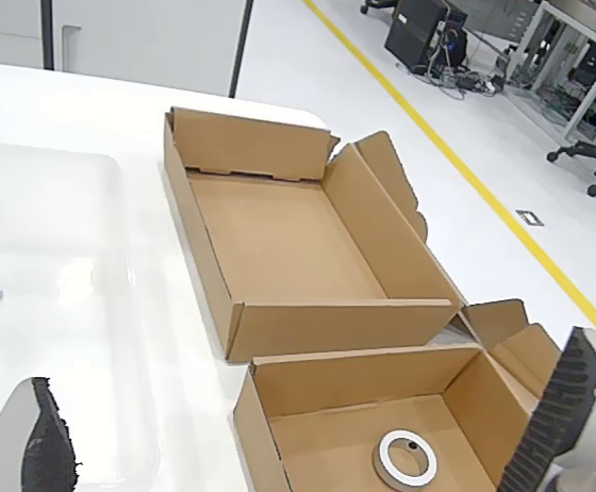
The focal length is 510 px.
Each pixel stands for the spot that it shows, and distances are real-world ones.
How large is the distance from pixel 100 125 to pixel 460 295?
0.481 metres

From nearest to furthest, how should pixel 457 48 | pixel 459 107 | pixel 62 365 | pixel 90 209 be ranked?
pixel 62 365, pixel 90 209, pixel 459 107, pixel 457 48

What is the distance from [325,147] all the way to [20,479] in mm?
641

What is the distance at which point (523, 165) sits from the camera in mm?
3088

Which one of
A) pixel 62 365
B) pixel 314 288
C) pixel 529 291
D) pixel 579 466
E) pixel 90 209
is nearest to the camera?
pixel 579 466

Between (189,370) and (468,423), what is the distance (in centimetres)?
24.6

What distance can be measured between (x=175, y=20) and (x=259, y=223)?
665 millimetres

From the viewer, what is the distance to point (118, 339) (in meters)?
0.410

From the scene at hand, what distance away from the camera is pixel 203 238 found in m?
0.470

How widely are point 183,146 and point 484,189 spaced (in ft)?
7.639

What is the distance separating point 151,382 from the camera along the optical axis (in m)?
0.380

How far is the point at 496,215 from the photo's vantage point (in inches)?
98.16

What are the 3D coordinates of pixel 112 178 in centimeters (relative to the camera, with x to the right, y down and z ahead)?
(-15.4, -5.2, 44.0)

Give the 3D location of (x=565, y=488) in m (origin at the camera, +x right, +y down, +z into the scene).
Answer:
(0.041, 0.036, 0.071)

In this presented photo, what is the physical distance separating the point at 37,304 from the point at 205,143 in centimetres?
29.0

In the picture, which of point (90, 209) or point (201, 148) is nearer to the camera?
point (90, 209)

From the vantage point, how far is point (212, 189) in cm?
63.1

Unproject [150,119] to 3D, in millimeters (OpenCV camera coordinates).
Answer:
(-199, -161, 724)

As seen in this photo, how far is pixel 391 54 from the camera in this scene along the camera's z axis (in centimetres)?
396.9

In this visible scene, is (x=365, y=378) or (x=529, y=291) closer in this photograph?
(x=365, y=378)

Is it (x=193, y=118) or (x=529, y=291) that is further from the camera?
(x=529, y=291)

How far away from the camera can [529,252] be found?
89.93 inches

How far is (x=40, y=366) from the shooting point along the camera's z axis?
37.5cm
